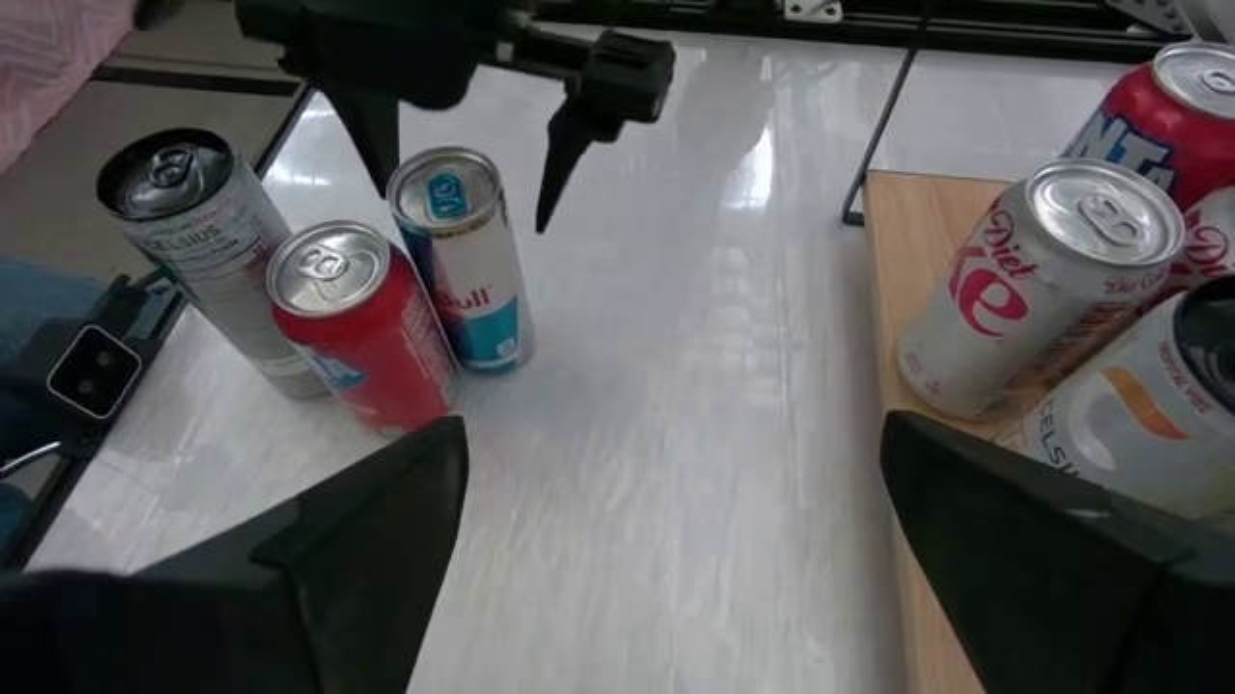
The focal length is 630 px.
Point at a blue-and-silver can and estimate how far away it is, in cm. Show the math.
Position in the image: (460, 261)
Edges: (422, 275), (515, 244)
Size in the image = √((515 - 422)² + (275 - 244)²) = 98 px
Actual size ≈ 4.7 cm
Distance from the camera = focal length · actual size / size in the image = 630 · 4.7 / 98 = 30.2 cm
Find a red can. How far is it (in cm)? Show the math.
Position in the image: (361, 324)
Edges: (315, 368), (419, 282)
Size in the image = √((419 - 315)² + (368 - 282)²) = 135 px
Actual size ≈ 6.0 cm
Distance from the camera = focal length · actual size / size in the image = 630 · 6.0 / 135 = 28.0 cm
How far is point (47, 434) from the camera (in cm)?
34.0
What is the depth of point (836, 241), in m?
0.443
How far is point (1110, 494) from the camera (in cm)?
7.5
